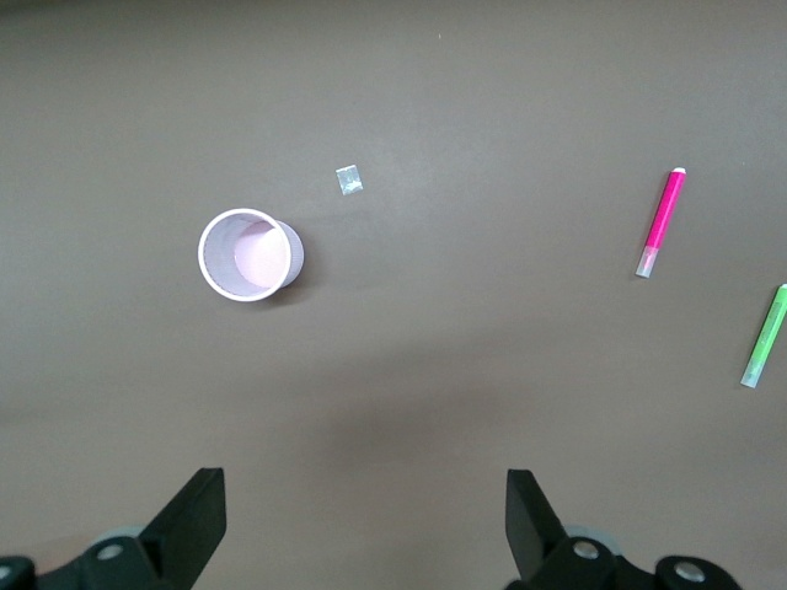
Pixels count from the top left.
Along the gripper's pointing direction, the small pale scrap @ column 351, row 181 lies ahead of the fingertips by 39.7cm.
Aligning the claw with the small pale scrap @ column 351, row 181 in the gripper's own frame takes 4.3cm left and 16.4cm up.
